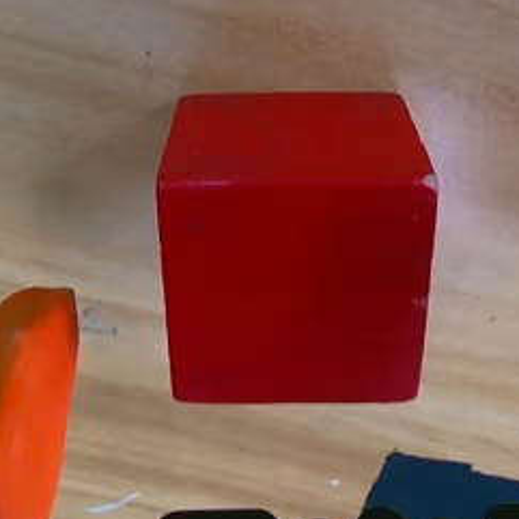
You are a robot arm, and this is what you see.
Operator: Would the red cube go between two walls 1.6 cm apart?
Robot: No
